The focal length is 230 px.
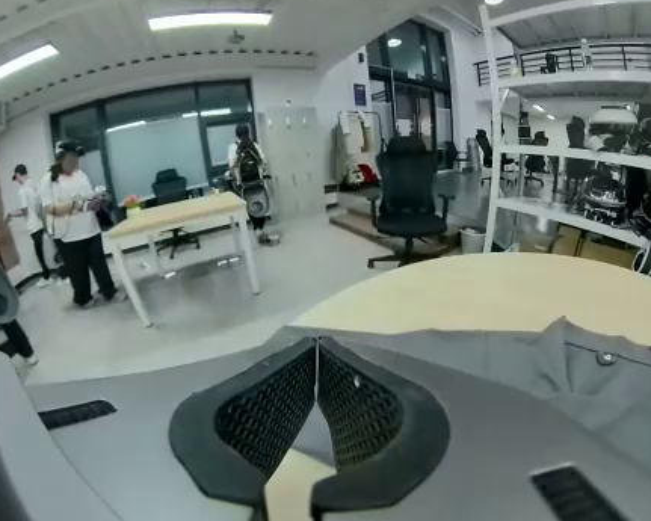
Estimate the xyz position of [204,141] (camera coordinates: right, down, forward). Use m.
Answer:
(-1.996, -1.934, 3.172)

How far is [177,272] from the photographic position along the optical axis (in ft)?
7.479

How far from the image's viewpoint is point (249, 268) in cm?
174.7

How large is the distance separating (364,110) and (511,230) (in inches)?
140.79

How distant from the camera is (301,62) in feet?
9.944

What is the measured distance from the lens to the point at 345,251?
97.69 inches

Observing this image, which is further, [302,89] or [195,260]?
[302,89]

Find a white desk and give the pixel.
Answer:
(186, 224)

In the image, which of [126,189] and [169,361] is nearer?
[169,361]

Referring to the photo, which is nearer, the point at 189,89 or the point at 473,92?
the point at 189,89

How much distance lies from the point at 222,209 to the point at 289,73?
3.269m

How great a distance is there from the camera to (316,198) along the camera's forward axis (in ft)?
12.273

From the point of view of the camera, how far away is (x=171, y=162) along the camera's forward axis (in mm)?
3059

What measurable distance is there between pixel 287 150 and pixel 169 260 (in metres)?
2.302

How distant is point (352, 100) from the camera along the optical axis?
3743 mm

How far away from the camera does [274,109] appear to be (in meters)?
2.872

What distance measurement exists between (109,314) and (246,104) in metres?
3.612

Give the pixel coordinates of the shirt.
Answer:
(577, 366)

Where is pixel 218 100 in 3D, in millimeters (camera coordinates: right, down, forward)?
(-1774, -2616, 3009)
